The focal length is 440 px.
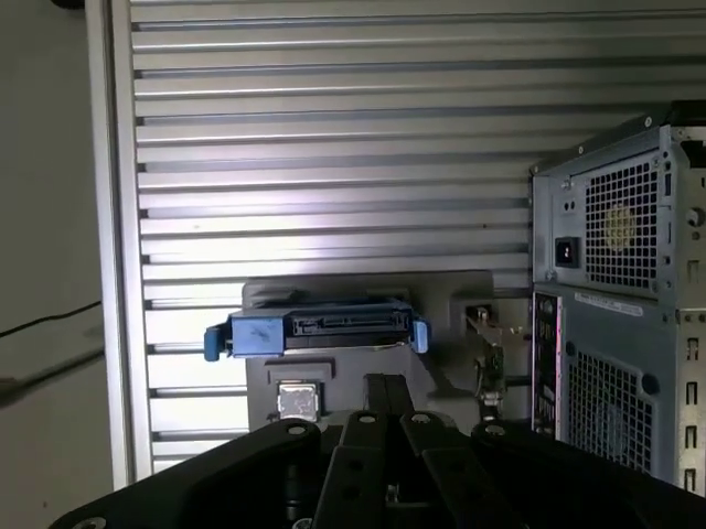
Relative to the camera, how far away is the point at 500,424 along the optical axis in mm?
116

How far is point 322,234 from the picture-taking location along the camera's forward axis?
0.38 m

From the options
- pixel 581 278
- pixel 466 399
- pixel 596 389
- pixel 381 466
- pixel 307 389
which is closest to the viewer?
pixel 381 466

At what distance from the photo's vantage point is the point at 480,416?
24.3 cm

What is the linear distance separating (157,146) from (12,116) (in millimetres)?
1126

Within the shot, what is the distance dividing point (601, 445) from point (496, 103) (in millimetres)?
277

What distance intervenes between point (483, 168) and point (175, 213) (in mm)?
270

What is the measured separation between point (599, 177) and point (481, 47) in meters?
0.16

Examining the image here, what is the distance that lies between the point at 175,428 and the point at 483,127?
37.9 centimetres

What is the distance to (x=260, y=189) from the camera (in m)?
0.38

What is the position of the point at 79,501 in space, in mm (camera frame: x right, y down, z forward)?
(-768, 653, 1209)

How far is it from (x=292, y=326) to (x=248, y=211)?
17.9 centimetres

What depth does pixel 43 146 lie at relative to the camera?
1.16 metres

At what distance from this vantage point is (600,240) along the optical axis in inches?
11.68

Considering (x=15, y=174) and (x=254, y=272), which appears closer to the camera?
(x=254, y=272)

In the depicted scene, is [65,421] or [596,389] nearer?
[596,389]

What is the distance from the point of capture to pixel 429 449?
0.10m

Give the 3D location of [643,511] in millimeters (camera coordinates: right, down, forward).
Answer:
(51, 43, 76)

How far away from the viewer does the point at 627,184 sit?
0.27 metres

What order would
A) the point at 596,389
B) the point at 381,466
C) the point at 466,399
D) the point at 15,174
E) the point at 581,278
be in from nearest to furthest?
the point at 381,466
the point at 466,399
the point at 596,389
the point at 581,278
the point at 15,174

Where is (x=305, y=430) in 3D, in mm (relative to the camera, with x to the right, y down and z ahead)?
(-13, 41, 111)

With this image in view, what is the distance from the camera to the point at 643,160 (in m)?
0.25

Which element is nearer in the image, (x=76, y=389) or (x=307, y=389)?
(x=307, y=389)
